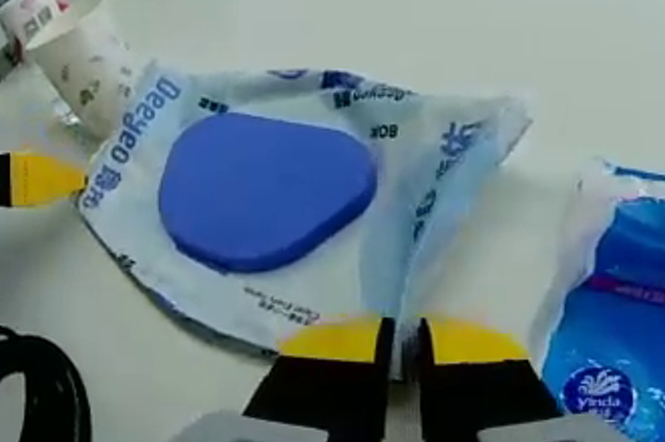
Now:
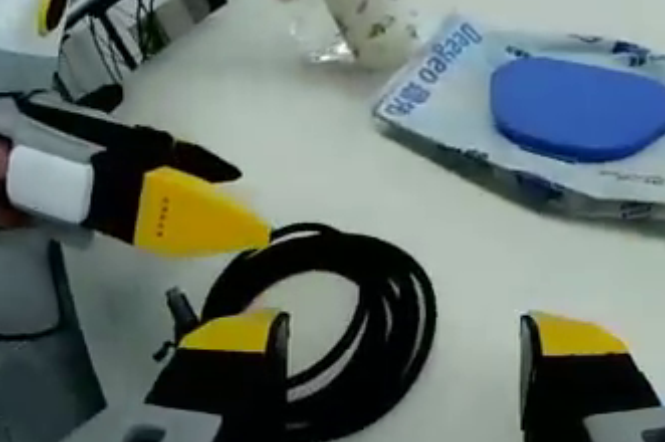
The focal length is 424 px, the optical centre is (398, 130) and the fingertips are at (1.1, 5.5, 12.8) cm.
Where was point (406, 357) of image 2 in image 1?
out of view
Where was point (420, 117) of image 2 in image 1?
[105, 210]
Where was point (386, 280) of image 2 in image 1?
[54, 382]
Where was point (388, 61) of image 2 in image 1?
[104, 129]
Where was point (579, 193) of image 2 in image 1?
[206, 326]
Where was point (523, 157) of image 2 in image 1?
[168, 268]
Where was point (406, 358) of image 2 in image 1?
out of view
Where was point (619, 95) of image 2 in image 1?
[302, 163]
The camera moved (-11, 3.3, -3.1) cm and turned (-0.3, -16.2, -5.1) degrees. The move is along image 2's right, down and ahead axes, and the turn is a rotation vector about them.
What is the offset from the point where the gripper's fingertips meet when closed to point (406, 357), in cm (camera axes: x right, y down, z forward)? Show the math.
Same point in image 1: out of view, so can't triangulate
Depth ≈ 13.9 cm
Right of the camera ≈ 0.3 cm
Down from the camera ≈ 8.3 cm
Offset = (right, down, depth) − fingertips = (0.3, 8.3, 13.9) − (1.1, 5.5, 12.8) = (-0.8, 2.8, 1.1) cm
Between the fingers? no
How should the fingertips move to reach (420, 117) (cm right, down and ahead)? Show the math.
Same point in image 1: (105, 210)
Lens distortion: too large to triangulate
Depth ≈ 24.0 cm
Right of the camera = (x − centre x) × depth / focal length = (420 − 398) × 24.0 / 424 = 1.2 cm
Down from the camera = (y − centre y) × depth / focal length = (117 − 130) × 24.0 / 424 = -0.7 cm
Offset = (right, down, depth) − fingertips = (1.2, -0.7, 24.0) − (1.1, 5.5, 12.8) = (0.1, -6.2, 11.2) cm
Between the fingers? no
